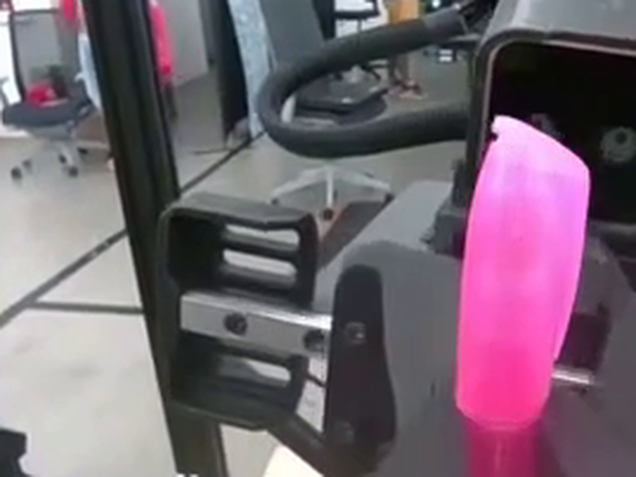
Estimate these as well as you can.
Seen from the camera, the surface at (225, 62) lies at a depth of 555.8 cm.
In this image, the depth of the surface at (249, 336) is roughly 19.0 cm.
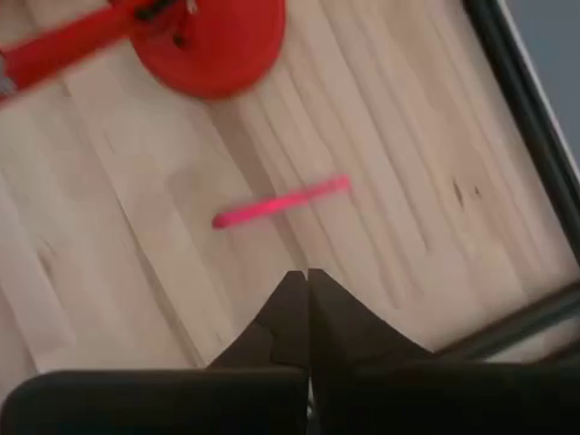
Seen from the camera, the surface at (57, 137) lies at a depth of 35.8 cm.
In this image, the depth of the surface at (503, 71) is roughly 39.6 cm.
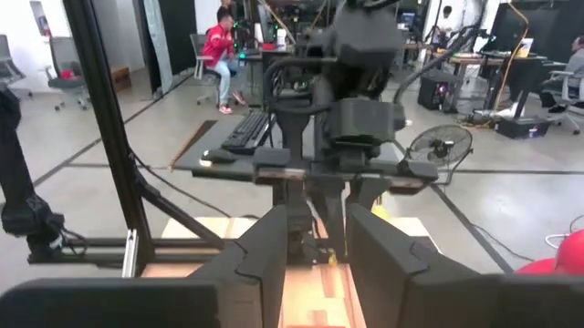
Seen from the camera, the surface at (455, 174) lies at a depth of 293.3 cm.
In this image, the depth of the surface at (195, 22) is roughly 529.2 cm.
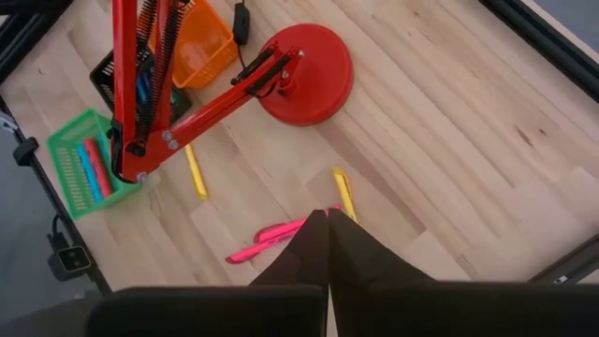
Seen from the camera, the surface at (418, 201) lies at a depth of 40.3 cm.
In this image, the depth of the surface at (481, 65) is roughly 39.6 cm.
